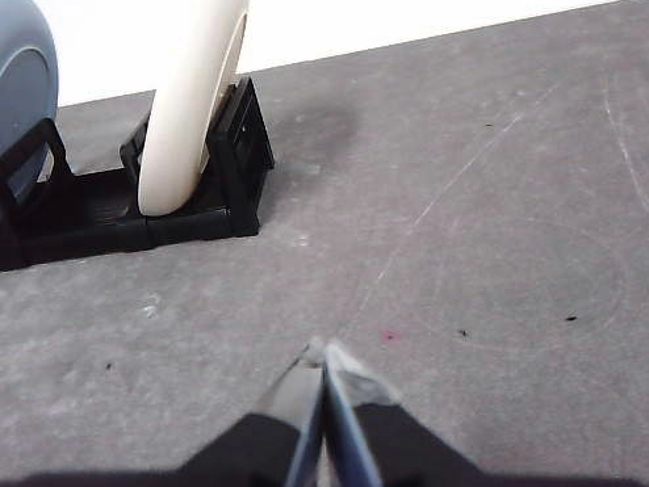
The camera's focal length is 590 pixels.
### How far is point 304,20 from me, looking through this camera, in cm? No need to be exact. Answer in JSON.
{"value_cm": 74}

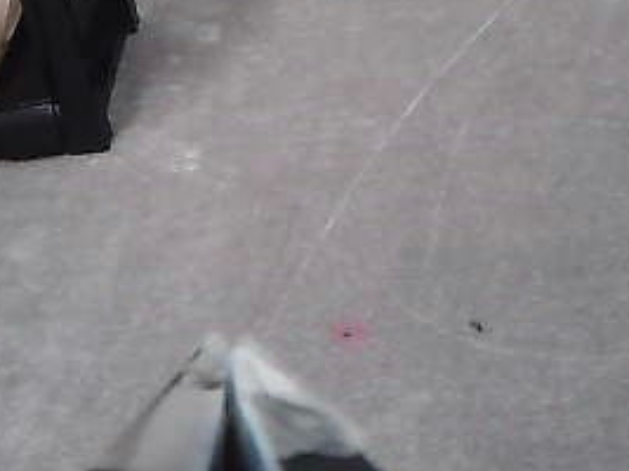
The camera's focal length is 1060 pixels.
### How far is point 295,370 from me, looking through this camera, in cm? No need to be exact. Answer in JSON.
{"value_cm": 31}

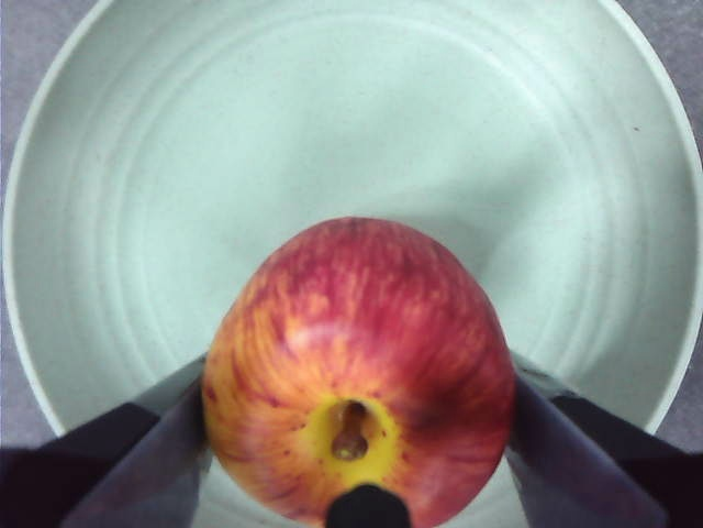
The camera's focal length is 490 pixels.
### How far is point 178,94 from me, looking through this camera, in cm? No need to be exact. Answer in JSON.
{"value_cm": 17}

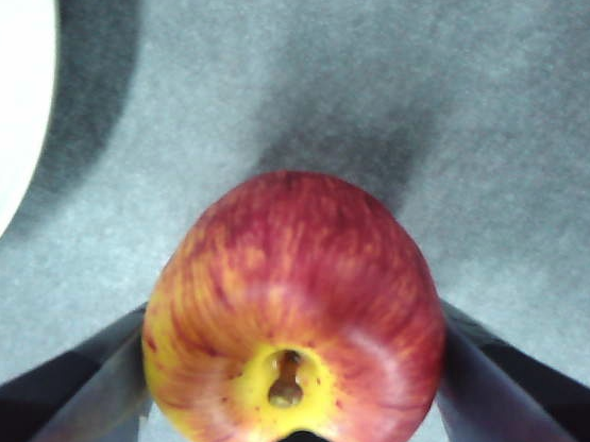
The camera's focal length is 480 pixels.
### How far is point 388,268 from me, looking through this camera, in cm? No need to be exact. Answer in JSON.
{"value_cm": 9}

